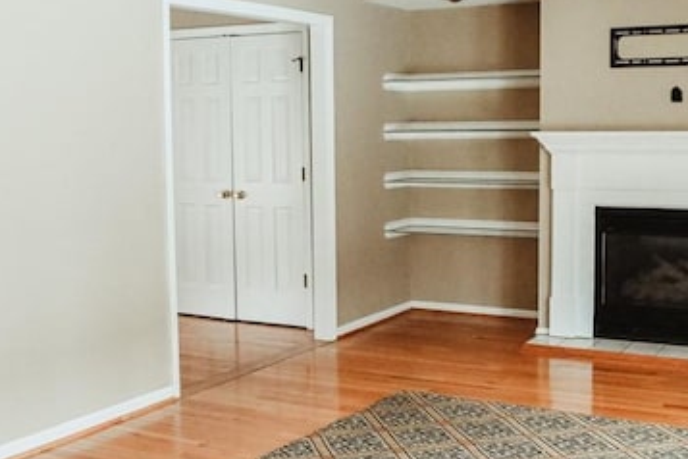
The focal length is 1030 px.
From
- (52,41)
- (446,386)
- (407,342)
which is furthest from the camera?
(407,342)

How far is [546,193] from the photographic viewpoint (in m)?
6.39

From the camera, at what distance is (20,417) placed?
444cm

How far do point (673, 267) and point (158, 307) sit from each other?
297cm

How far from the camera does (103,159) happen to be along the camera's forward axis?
4804 millimetres

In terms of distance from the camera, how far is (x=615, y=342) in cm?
611

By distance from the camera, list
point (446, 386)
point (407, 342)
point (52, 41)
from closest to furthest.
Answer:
1. point (52, 41)
2. point (446, 386)
3. point (407, 342)

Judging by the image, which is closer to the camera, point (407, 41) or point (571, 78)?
point (571, 78)

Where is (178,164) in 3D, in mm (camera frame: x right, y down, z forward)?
(-1178, -460, 7454)

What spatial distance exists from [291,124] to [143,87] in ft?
6.45

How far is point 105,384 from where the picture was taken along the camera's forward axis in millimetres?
4871

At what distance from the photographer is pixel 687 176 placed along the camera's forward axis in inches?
232

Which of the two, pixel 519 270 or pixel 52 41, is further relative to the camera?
pixel 519 270

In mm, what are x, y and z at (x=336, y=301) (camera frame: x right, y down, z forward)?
(-47, 463, 6625)

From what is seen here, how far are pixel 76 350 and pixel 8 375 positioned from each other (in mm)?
384

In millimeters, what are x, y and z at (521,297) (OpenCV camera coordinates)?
(1261, 486, 7295)

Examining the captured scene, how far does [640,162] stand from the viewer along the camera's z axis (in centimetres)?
601

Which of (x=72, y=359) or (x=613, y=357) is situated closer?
(x=72, y=359)

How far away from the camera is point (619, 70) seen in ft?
19.9

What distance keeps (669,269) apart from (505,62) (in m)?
1.99

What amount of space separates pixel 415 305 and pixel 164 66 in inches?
126

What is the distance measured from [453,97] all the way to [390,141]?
58 centimetres

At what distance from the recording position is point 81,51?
467cm
